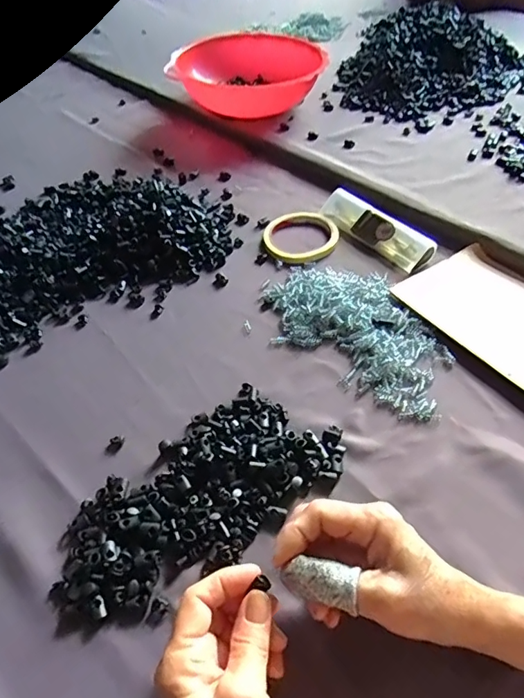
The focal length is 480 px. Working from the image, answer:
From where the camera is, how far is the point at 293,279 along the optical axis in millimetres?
542

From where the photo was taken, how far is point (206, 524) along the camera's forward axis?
34.7 cm

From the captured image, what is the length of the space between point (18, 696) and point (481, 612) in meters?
0.28

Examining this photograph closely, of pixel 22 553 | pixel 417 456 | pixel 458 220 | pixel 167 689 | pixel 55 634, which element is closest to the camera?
pixel 167 689

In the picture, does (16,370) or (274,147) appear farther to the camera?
(274,147)

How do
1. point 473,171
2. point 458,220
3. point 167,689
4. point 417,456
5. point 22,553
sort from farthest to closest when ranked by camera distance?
point 473,171 > point 458,220 > point 417,456 > point 22,553 > point 167,689

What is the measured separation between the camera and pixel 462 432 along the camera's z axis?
0.41 m

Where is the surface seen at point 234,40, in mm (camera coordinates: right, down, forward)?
(-49, -550, 860)

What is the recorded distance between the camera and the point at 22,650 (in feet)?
1.00

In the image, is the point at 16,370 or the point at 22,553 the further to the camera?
the point at 16,370

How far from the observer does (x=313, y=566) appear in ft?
0.90

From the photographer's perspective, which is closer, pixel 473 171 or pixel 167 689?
pixel 167 689

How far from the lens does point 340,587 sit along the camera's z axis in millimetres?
263

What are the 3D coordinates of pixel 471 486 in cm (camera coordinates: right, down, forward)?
(16.4, 10.8, 37.5)

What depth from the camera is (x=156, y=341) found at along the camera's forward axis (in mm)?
484

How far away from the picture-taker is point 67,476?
1.260 feet

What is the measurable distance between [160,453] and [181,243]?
269mm

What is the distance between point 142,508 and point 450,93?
2.799 feet

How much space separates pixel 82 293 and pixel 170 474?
0.26 metres

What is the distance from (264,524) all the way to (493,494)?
17.9 cm

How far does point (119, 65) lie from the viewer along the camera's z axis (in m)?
1.02

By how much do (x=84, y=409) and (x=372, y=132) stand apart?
2.059 ft

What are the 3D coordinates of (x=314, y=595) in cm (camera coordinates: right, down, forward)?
(3.0, 14.0, 27.2)
